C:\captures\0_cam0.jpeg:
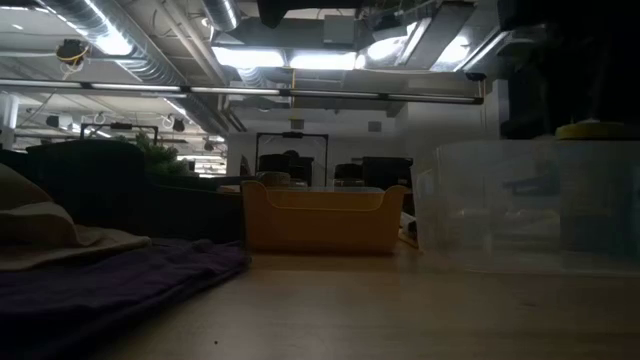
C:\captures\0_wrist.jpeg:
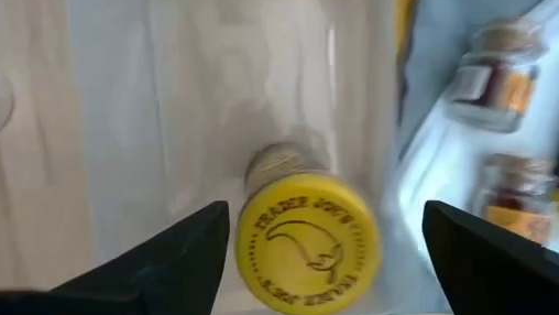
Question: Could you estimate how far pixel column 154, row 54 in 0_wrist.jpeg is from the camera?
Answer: 22 cm

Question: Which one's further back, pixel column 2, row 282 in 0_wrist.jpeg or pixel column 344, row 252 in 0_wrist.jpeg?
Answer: pixel column 2, row 282 in 0_wrist.jpeg

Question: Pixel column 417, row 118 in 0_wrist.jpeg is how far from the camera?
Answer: 21 cm

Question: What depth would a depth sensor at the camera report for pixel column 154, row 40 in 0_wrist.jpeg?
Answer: 22 cm

